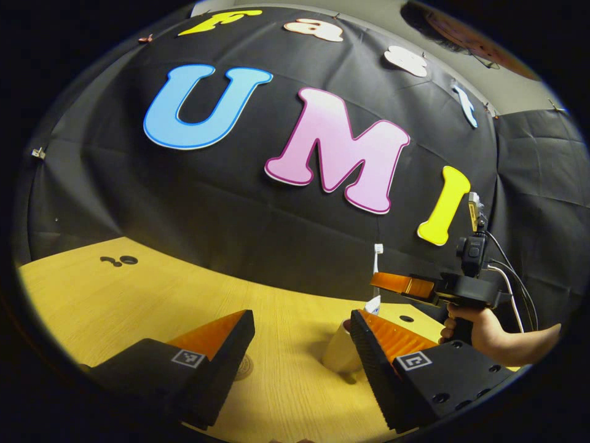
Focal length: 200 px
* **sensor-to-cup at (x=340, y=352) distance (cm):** 22
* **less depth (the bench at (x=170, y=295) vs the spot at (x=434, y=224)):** bench at (x=170, y=295)
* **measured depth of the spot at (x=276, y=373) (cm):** 21
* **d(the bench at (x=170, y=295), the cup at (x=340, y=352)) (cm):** 34
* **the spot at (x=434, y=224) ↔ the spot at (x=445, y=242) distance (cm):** 12
